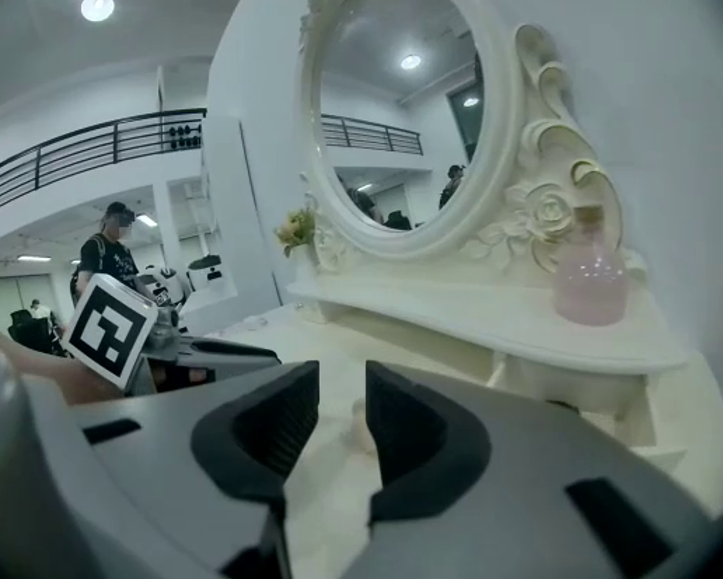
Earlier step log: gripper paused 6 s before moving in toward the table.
**Question:** what is distance of the spot at 526,195 to the camera
Give it in meters.
**Answer:** About 0.208 meters.

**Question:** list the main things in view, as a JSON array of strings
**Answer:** ["oval mirror", "dressing table", "corked bottle", "small flower arrangement", "gripper jaws", "fiducial marker", "person in cap", "balcony railing", "ceiling lights"]

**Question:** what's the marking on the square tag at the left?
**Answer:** It has a blocky black and white fiducial marker pattern on it.

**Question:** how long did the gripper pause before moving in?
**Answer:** 6 s

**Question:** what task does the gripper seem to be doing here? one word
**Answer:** Grasping

**Question:** Distance from the spot at 244,140 to the spot at 355,426, in meters?
**Answer:** About 1.518 meters.

**Question:** From where this photo was taken, how far away is the spot at 355,426, in meters?
**Answer:** About 0.198 meters.

